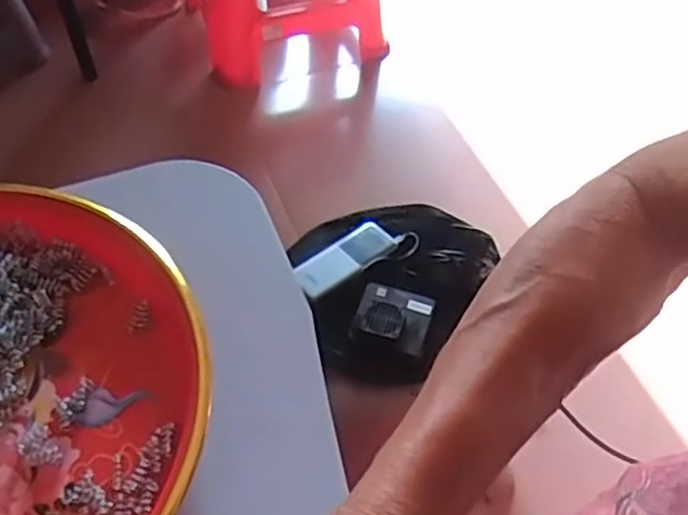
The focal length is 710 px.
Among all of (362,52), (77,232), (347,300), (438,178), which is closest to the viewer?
(77,232)

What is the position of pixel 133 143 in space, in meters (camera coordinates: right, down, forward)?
(-0.513, -0.277, 1.717)

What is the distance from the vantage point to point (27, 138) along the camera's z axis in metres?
1.691

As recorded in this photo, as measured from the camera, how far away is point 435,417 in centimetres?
24.8

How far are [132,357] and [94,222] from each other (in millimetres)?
69

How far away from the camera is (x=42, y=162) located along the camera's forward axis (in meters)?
1.701

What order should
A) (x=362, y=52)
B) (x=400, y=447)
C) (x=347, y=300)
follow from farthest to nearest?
(x=362, y=52), (x=347, y=300), (x=400, y=447)

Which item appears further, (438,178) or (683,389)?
(438,178)

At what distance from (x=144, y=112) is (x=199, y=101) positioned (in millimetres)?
139

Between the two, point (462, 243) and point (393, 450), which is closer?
point (393, 450)

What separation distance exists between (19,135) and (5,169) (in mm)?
87

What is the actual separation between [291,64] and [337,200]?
0.373 m

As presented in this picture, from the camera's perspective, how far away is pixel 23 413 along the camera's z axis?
291mm

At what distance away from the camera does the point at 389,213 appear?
2.893 ft

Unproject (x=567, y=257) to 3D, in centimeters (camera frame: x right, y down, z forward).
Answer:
(9.3, 0.0, 29.3)

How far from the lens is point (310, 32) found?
170.6 cm

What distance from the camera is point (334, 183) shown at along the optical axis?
1.684 m

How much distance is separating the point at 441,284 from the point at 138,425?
1.699 feet

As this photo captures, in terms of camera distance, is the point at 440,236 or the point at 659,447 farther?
the point at 659,447

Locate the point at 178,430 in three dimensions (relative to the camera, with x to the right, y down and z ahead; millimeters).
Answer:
(-66, 69, 283)

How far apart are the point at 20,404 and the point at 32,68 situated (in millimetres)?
1535

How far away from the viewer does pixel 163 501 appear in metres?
0.271

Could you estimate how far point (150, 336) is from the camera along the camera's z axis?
1.022ft
